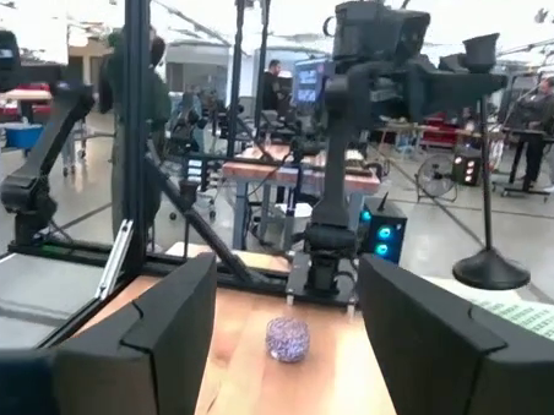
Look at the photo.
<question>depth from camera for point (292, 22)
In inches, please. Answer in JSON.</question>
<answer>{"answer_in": 171.2}</answer>
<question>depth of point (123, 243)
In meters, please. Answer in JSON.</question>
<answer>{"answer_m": 0.713}</answer>
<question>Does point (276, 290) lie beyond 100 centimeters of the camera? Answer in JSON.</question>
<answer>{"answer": false}</answer>
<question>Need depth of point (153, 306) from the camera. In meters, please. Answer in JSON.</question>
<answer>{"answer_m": 0.072}</answer>
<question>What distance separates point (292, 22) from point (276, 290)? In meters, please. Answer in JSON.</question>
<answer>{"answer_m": 4.238}</answer>
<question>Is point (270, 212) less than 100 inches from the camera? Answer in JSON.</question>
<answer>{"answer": false}</answer>
